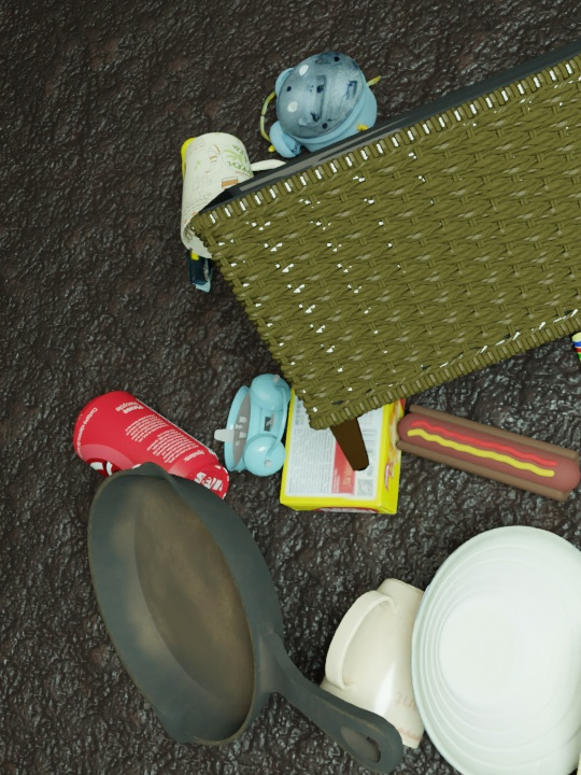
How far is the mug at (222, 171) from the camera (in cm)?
93.8
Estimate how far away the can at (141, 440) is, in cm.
88.7
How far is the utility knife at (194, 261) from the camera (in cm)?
97.7
